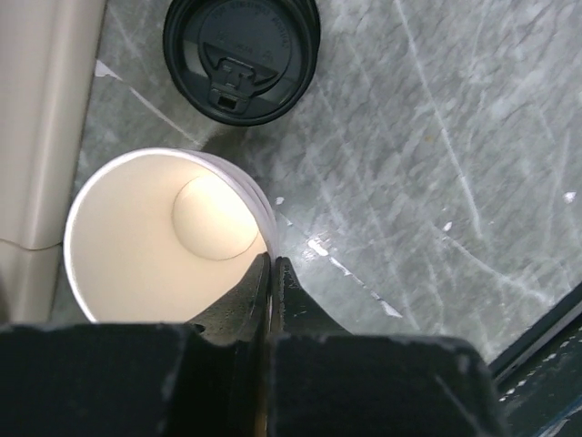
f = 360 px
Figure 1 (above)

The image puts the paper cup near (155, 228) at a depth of 18.4 cm.
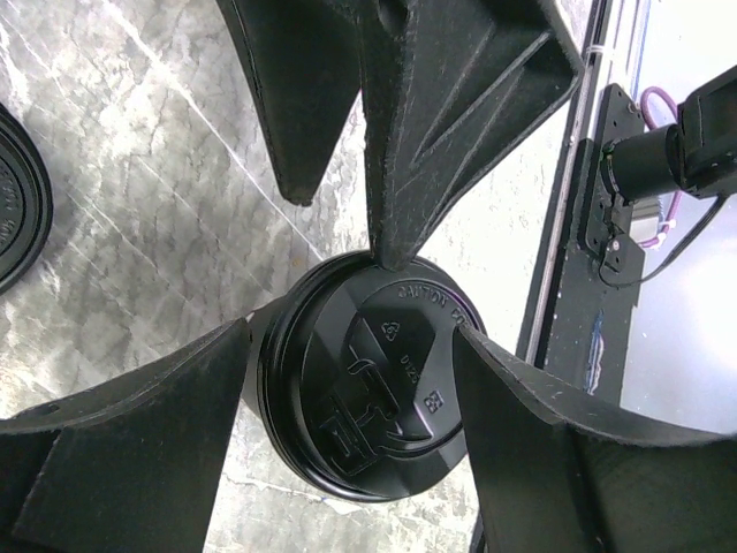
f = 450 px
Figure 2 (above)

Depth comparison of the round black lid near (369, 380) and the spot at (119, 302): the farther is the spot at (119, 302).
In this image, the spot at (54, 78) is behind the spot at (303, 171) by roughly 3.5 cm.
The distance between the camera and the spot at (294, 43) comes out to 15.2 cm.
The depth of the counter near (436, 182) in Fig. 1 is 28.8 cm.
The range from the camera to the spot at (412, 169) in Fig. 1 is 28.4 cm.
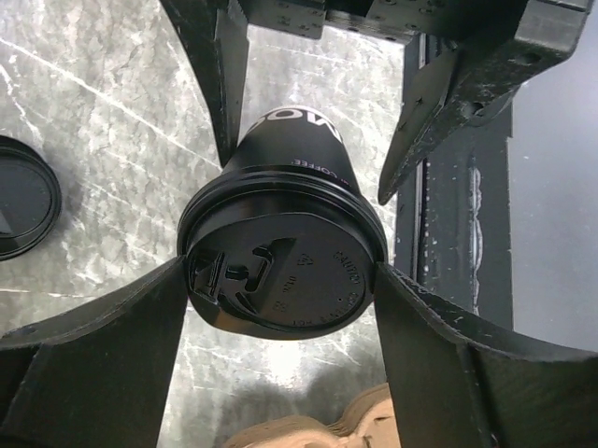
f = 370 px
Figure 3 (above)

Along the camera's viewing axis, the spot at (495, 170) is 44.8 cm out.
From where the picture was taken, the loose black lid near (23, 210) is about 28.0 cm away.
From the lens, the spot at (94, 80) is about 33.7 cm away.
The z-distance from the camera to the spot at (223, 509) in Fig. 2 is 23.3 cm.
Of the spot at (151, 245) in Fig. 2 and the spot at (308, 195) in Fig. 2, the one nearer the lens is the spot at (308, 195) in Fig. 2.
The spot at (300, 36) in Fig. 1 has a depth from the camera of 22.6 cm.
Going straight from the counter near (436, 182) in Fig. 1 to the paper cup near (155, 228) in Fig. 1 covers 21.8 cm.
